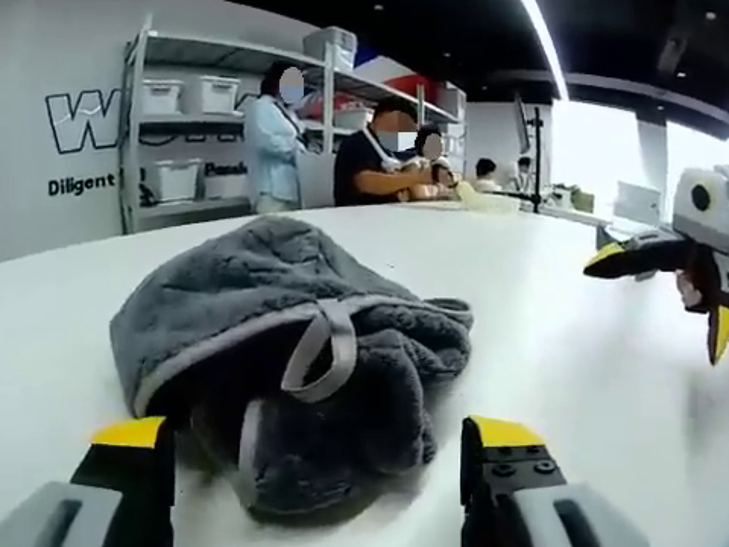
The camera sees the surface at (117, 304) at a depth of 27.7 cm.
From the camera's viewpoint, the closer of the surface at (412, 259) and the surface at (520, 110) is the surface at (412, 259).
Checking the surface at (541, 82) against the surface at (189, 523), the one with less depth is the surface at (189, 523).
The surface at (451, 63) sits 423.7 cm from the camera.
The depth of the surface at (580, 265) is 54.8 cm.
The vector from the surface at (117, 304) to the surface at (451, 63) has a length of 552.4 cm.
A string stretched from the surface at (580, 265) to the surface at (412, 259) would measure 37.4 cm.
